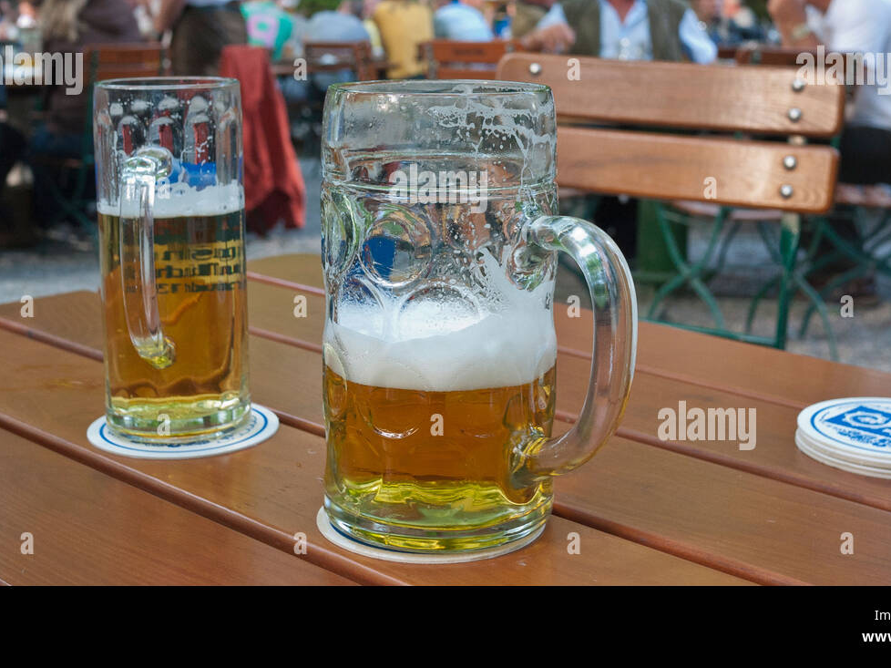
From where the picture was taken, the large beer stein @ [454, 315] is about 850 millimetres away.
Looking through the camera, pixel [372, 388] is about 855 millimetres away.
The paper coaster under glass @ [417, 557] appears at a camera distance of 853 millimetres.
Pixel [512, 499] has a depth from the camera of 862 millimetres.
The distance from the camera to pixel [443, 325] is 849 millimetres.
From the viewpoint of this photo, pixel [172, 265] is 944 millimetres away.
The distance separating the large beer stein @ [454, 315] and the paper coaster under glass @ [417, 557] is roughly 110 millimetres.
